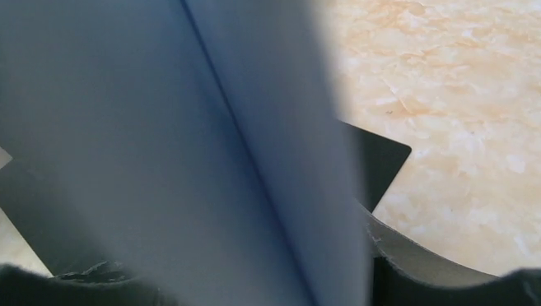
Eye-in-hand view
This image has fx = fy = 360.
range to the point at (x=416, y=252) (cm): 8.6
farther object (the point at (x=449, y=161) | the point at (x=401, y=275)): point at (x=449, y=161)
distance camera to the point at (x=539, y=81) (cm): 35.1
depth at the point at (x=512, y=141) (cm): 31.9
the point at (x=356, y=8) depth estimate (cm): 52.9
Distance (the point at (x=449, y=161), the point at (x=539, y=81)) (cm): 14.2
